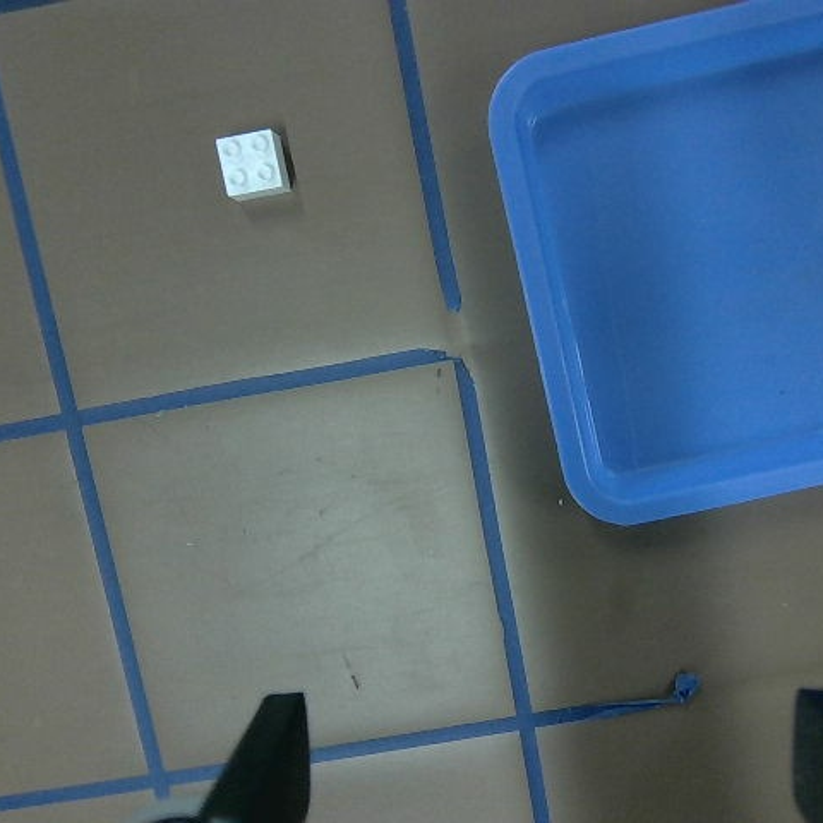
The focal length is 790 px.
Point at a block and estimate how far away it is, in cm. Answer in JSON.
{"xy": [254, 162], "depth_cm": 44.4}
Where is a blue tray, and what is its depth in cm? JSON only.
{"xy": [768, 198], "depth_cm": 46.1}
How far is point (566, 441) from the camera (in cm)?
45.2
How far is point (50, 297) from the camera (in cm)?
47.5
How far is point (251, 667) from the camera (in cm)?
50.3
